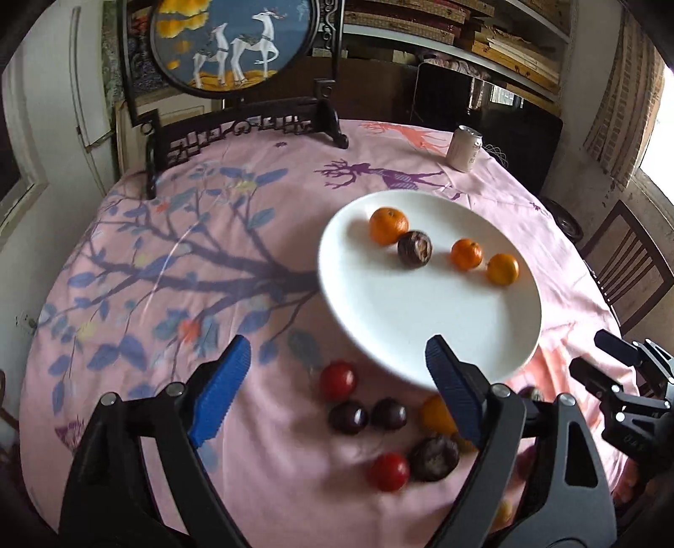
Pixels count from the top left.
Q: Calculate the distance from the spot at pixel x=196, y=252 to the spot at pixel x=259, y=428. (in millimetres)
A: around 205 millimetres
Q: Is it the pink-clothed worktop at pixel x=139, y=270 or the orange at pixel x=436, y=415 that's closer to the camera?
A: the orange
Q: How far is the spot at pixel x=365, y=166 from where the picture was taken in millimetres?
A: around 424 millimetres
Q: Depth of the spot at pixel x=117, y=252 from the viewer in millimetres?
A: around 259 millimetres
